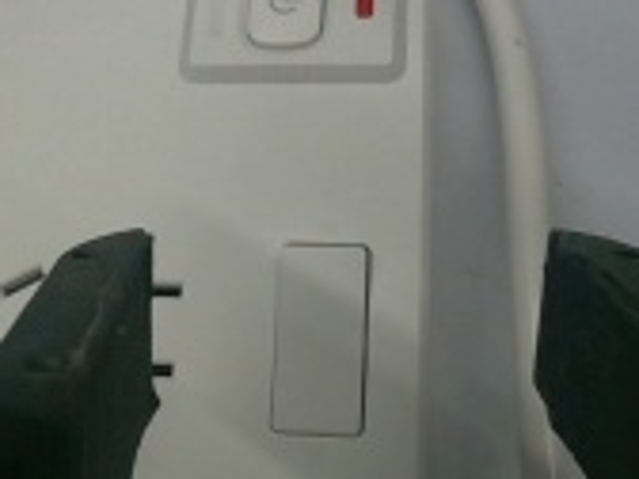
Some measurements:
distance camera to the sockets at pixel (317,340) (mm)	126
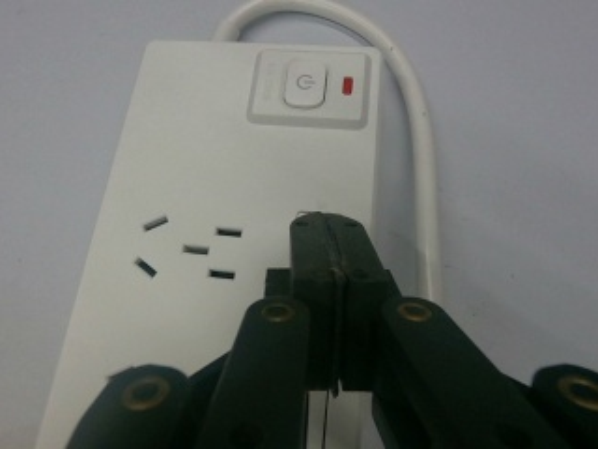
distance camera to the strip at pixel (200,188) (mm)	127
